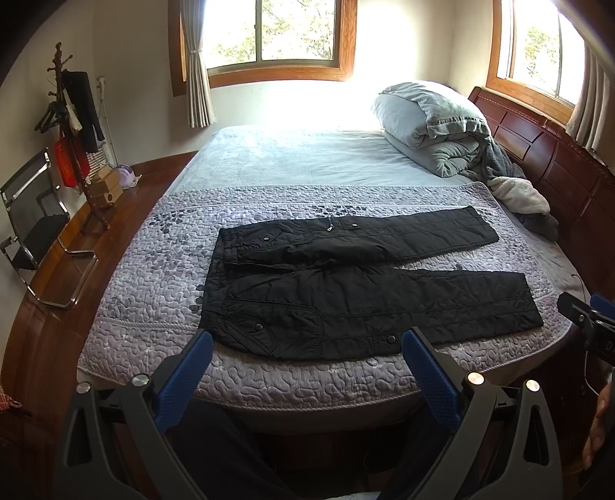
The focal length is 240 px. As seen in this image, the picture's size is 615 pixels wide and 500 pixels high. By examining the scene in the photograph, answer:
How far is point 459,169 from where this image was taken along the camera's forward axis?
103.4 cm

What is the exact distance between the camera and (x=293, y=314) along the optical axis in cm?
47.1

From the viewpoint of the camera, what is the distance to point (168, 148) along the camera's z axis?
1.964 m

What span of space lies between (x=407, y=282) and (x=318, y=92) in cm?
200.6

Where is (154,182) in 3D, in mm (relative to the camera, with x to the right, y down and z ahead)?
(-1601, -831, 1991)

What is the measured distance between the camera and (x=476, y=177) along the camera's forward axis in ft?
3.266

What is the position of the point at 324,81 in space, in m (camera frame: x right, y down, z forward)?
(0.154, -1.631, 1.677)

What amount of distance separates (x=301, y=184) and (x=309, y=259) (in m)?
0.478

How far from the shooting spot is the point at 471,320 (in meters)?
0.473

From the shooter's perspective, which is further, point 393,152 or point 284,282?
point 393,152

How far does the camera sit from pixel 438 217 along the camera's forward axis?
748 millimetres

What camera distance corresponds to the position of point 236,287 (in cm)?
50.4

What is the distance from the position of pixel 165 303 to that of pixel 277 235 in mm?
348

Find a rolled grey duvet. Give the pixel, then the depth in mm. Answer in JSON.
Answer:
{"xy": [431, 123], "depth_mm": 915}

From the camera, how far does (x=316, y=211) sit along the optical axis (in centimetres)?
77.8

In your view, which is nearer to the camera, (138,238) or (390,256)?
(390,256)

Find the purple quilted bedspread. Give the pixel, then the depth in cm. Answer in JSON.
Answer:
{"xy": [146, 285], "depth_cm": 51.2}

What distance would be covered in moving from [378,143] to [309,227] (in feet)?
3.306

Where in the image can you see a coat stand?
[65, 115]

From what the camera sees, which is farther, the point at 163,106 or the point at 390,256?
the point at 163,106
